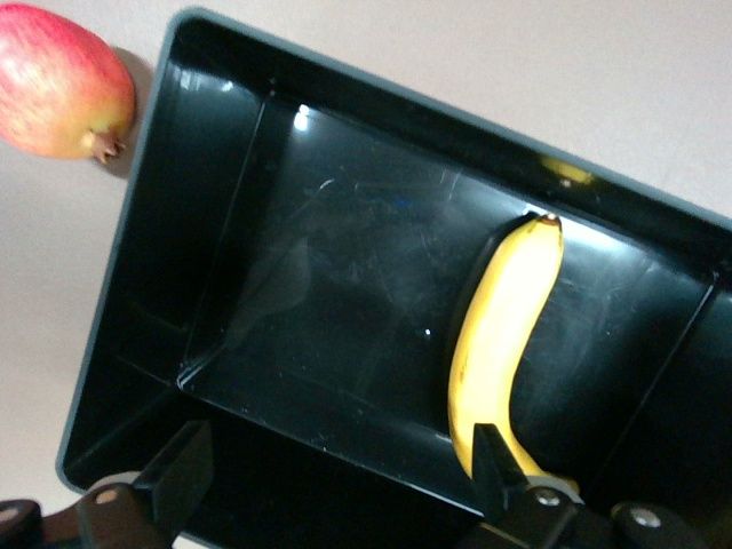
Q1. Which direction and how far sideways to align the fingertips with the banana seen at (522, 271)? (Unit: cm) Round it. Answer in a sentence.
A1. The lateral offset of the banana seen at (522, 271) from the gripper fingertips is 9 centimeters to the right.

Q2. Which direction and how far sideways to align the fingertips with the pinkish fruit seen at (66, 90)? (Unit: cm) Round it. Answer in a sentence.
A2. The lateral offset of the pinkish fruit seen at (66, 90) from the gripper fingertips is 14 centimeters to the left.

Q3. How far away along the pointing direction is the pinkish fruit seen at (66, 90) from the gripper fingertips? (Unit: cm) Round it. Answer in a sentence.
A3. The approach-axis offset between the TCP and the pinkish fruit seen at (66, 90) is 7 centimeters.

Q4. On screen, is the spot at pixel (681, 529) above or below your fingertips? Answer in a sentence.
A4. The spot at pixel (681, 529) appears below the fingertips in the photo.

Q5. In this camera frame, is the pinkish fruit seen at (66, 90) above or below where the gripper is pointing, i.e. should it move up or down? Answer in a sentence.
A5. For the fingers to point right at the pinkish fruit seen at (66, 90), the wrist-cam view says move up.

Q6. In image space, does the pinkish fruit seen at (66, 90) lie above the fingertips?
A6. Yes.

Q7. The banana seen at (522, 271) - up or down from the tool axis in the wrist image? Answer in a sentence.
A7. To line up on the banana seen at (522, 271), the camera view shows the gripper should go up.

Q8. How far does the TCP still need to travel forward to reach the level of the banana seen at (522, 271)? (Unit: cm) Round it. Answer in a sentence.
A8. In the gripper's forward direction, the gap from the tips to the banana seen at (522, 271) measures 8 centimeters.

